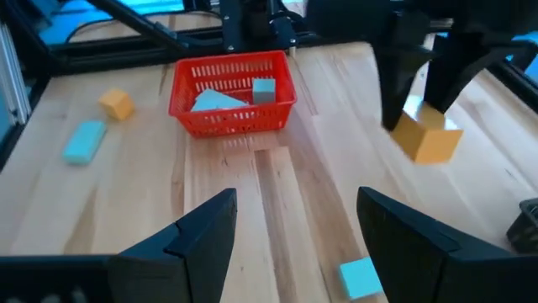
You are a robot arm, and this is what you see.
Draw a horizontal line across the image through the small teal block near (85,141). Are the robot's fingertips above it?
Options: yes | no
no
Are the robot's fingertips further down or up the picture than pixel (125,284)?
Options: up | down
up
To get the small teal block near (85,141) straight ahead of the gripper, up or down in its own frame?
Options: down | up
down
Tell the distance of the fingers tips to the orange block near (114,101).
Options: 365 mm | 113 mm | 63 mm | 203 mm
365 mm
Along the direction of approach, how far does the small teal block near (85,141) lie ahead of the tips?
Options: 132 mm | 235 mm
235 mm
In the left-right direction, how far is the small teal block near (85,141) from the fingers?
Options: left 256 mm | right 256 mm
left 256 mm
